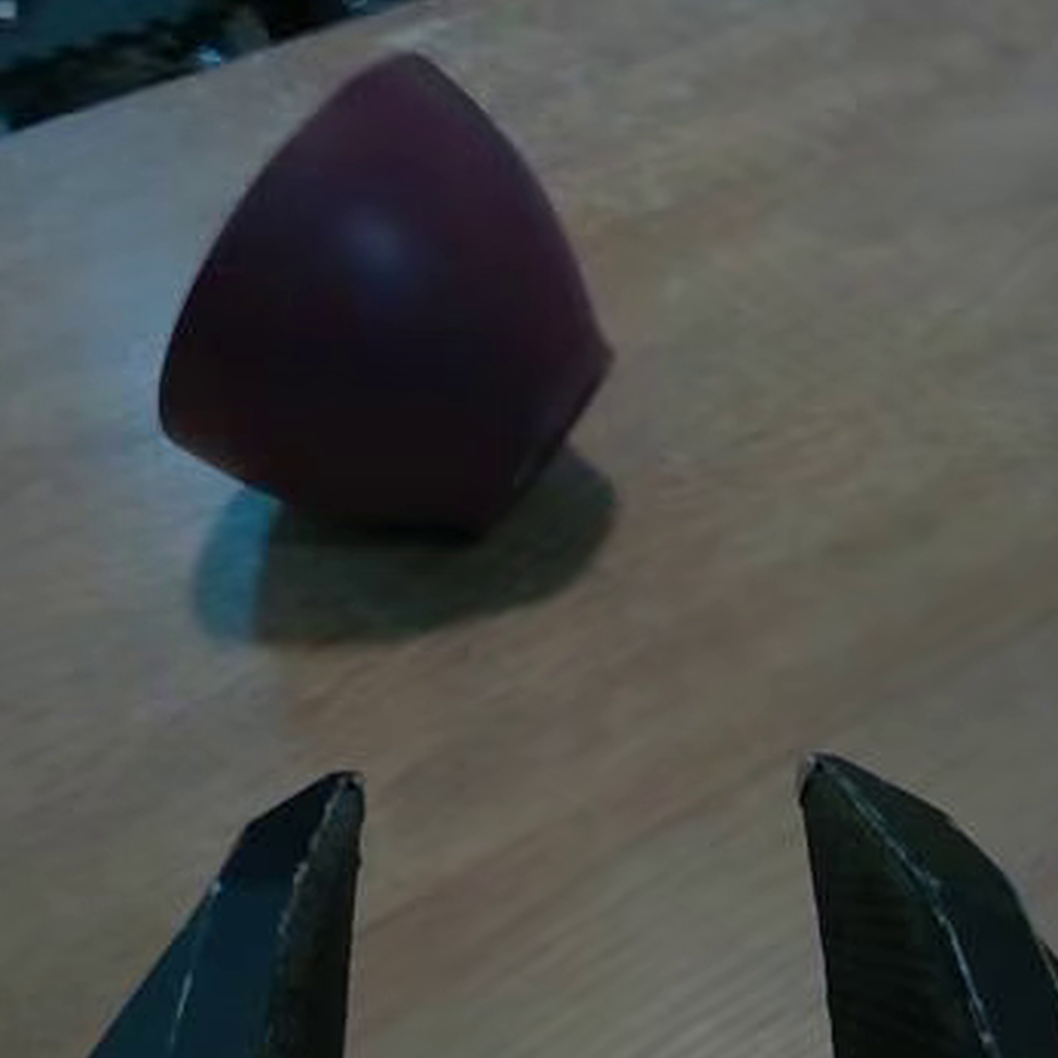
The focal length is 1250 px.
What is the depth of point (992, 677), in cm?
21.7
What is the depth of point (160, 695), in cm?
23.4
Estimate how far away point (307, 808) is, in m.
0.10
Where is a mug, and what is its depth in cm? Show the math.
Location: (380, 304)
Edge pixels: (233, 208), (573, 426)
Size in pixels = √((573 - 233)² + (426 - 208)²) = 404 px
Real size ≈ 7.3 cm
Depth = focal length · real size / size in pixels = 1250 · 7.3 / 404 = 22.6 cm
